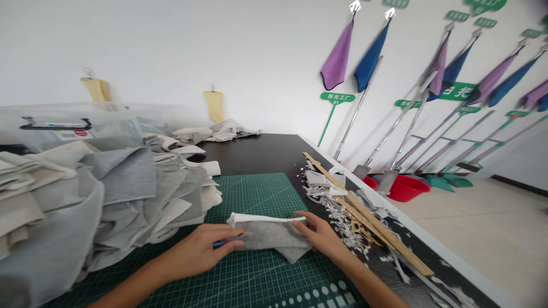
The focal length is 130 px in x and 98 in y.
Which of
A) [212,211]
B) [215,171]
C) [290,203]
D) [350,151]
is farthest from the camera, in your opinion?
[350,151]

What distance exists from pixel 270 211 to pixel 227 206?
129 mm

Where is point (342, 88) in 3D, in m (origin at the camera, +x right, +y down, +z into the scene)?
(0.585, -0.704, 1.075)

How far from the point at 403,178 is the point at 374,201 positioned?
1589mm

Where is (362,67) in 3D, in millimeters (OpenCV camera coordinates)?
(651, -812, 939)

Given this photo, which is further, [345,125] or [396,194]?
[396,194]

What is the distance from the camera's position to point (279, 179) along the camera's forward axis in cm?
55.4

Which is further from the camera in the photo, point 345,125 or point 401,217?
point 345,125

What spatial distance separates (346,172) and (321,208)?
33.2 centimetres

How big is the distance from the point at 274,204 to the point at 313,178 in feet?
0.723

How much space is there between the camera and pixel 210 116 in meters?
1.093

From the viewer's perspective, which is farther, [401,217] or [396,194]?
[396,194]

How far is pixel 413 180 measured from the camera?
4.890 feet

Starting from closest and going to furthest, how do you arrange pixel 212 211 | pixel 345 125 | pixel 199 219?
pixel 199 219, pixel 212 211, pixel 345 125

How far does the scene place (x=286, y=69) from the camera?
1.088m

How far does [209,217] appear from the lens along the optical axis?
0.357m

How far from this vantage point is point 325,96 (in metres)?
1.114

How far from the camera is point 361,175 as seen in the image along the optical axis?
142.5 centimetres

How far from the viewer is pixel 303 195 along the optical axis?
472 millimetres

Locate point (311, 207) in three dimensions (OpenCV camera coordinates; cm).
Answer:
(13.1, 23.5, 42.4)

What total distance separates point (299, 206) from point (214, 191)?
268 millimetres

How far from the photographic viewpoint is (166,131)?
91.4cm

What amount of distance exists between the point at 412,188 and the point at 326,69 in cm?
192.2
